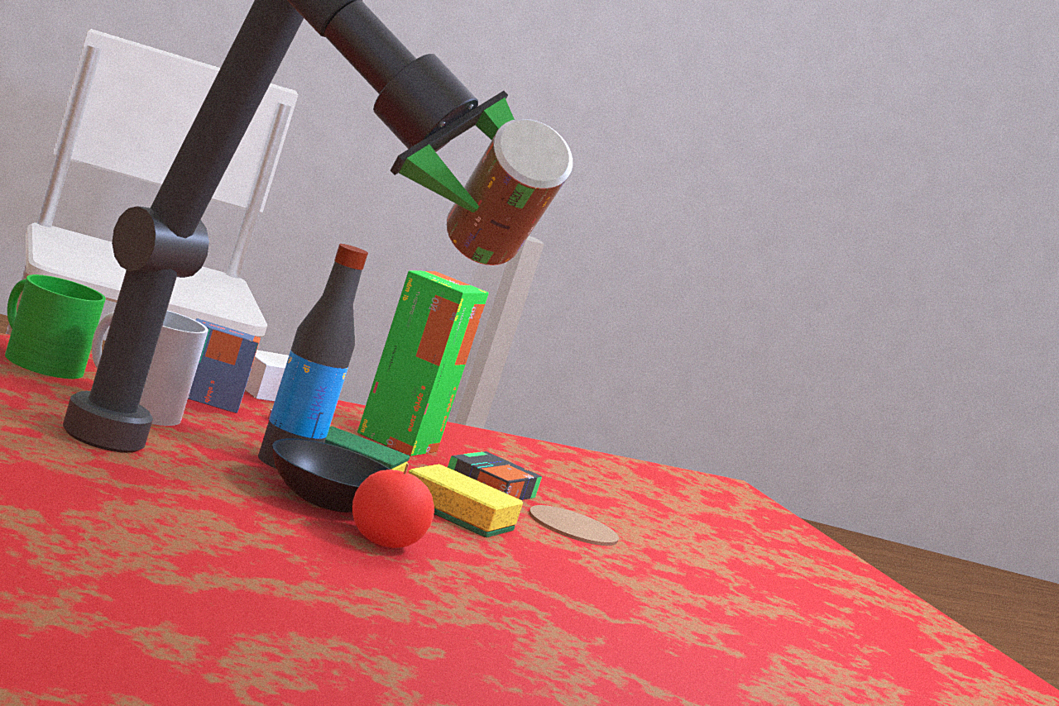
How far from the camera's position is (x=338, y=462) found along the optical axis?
197.1 centimetres

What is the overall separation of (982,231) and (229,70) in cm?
416.0

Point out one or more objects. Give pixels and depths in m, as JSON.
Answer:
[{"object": "box", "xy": [422, 362], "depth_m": 2.185}]

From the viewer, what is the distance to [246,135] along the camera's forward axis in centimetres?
389.4

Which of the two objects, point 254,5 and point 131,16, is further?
point 131,16

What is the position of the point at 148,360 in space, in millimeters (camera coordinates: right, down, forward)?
(-358, 7, 1857)

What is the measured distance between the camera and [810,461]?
567.6cm

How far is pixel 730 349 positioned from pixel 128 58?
2.251 metres

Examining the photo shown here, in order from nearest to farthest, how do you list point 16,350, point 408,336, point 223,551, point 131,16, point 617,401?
point 223,551, point 16,350, point 408,336, point 131,16, point 617,401

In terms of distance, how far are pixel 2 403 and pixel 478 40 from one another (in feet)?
11.092

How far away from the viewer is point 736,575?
2146mm

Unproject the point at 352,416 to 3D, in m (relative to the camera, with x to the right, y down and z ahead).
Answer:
(-0.205, 0.073, 2.293)

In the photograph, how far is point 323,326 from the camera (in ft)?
6.397

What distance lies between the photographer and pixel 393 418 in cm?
220.2

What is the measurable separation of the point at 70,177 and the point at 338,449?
3195mm

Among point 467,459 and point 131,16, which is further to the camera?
point 131,16

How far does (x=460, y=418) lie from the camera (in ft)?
16.015

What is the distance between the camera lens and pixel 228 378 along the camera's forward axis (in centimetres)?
212.4
